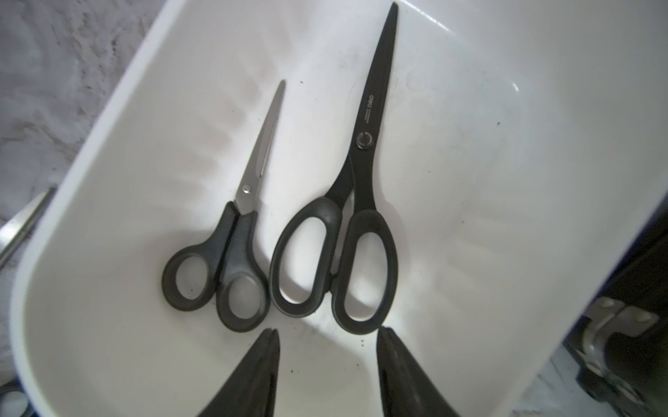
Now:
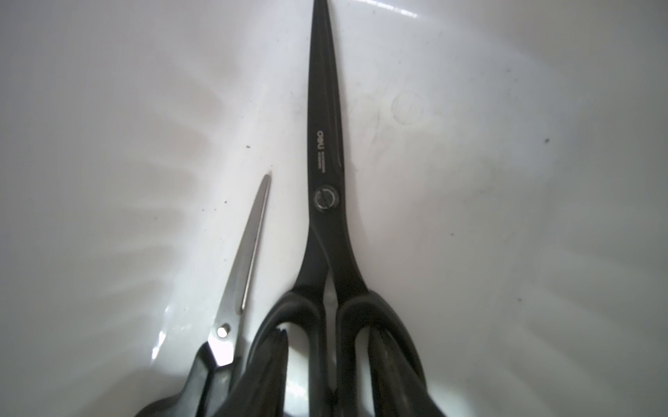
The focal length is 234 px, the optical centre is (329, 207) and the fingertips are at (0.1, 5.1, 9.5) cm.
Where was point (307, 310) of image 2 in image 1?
[331, 211]
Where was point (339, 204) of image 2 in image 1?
[372, 146]
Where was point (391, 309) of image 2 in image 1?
[387, 226]
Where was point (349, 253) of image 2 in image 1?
[370, 181]
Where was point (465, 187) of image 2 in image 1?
[444, 141]
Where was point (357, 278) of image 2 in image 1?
[371, 200]
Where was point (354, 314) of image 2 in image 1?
[363, 221]
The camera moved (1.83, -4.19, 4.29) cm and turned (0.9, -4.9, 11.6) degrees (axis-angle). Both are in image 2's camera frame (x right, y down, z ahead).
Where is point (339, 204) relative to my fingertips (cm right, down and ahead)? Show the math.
In image 1: (372, 146)
Lens distortion: small, but non-square pixels can throw off triangulation
Depth by eye: about 9.2 cm
Right of the camera = (x - centre x) * depth / focal length = (339 - 329) * 9.2 / 234 = 0.4 cm
Down from the camera = (y - centre y) * depth / focal length = (204 - 207) * 9.2 / 234 = -0.1 cm
Offset = (right, down, depth) - fingertips = (0.4, -0.1, 9.2) - (0.1, 5.1, 9.5) = (0.3, -5.2, -0.3) cm
Between the fingers? no
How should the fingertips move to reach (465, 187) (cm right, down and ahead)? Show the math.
In image 1: (444, 141)
Lens distortion: small
Without the rotation = (444, 141) rotated by (-0.9, 4.9, -11.6) degrees = (453, 117)
Shift in y = 117 - 187 = -70 px
Pixels from centre = 117 - 207 = -90 px
Depth = (focal length * move down - pixels from centre * move ahead) / shift = (234 * (-4.19) - (-90) * 4.29) / (-70) = (-980.46 - (-386.1)) / (-70) = -594.36 / (-70) = 8.5 cm
Right of the camera = (x - centre x) * depth / focal length = (465 - 329) * 8.5 / 234 = 4.9 cm
Down from the camera = (y - centre y) * depth / focal length = (187 - 207) * 8.5 / 234 = -0.7 cm
Offset = (right, down, depth) - fingertips = (4.9, -0.7, 8.5) - (0.1, 5.1, 9.5) = (4.8, -5.8, -1.0) cm
Between the fingers? no
